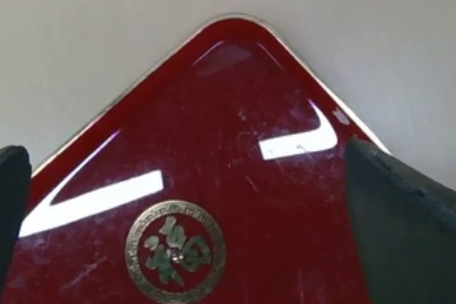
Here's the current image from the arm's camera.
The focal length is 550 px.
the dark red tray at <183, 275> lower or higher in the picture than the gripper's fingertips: lower
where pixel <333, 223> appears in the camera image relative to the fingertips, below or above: below
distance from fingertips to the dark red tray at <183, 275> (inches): 6.4
